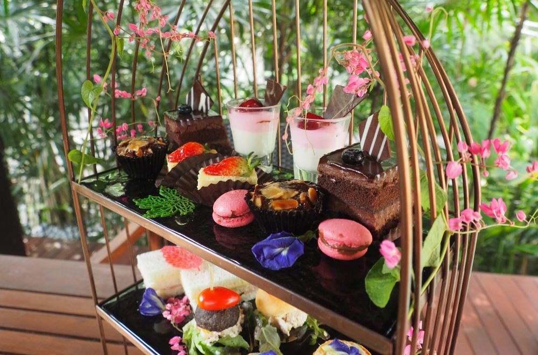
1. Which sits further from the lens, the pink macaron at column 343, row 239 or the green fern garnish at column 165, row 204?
The green fern garnish.
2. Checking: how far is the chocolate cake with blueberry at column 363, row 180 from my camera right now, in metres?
0.388 metres.
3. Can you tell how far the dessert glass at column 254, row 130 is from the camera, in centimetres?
49.0 centimetres.
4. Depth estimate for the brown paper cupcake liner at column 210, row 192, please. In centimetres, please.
45.0 centimetres.
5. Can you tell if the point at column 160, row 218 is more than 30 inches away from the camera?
Nope.
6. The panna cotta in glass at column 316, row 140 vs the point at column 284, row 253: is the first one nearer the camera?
Nope.
